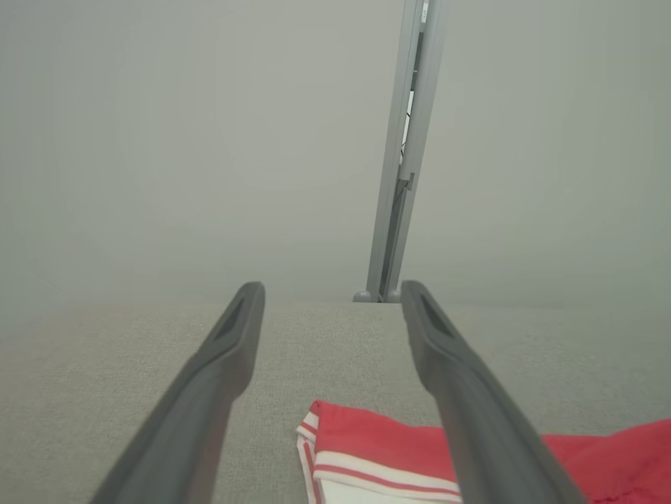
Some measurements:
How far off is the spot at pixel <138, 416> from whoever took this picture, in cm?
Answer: 25.9 centimetres
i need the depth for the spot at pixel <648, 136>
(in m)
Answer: 0.673 metres
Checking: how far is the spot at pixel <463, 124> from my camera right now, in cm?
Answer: 66.4 centimetres
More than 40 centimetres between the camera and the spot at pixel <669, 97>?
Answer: yes
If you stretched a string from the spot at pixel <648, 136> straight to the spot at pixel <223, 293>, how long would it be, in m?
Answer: 0.949 metres
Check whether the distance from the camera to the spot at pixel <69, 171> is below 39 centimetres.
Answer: no
